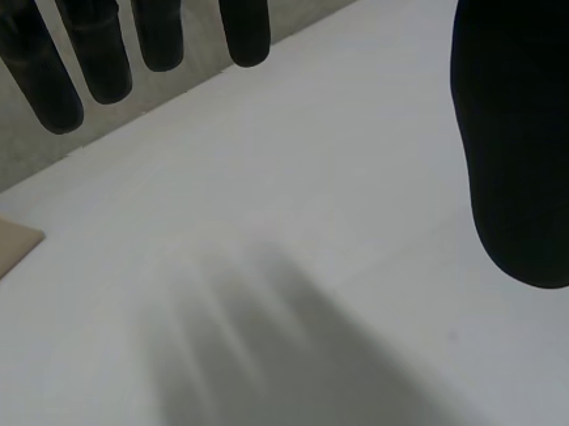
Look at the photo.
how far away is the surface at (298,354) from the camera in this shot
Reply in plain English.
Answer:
The surface at (298,354) has a depth from the camera of 22 centimeters.
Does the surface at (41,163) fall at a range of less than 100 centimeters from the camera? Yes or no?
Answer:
yes
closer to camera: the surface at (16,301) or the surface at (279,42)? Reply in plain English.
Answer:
From the camera's viewpoint, the closer of the surface at (16,301) and the surface at (279,42) is the surface at (16,301).
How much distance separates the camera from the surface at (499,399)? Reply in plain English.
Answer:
From the look of it, the surface at (499,399) is 17 centimeters from the camera.
